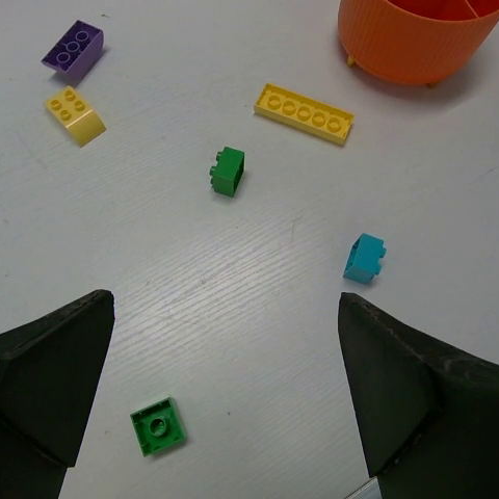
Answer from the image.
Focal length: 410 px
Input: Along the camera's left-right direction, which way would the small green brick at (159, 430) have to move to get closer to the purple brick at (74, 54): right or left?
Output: left
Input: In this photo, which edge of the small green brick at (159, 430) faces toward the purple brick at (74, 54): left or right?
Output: left
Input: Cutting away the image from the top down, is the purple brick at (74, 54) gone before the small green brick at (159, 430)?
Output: yes
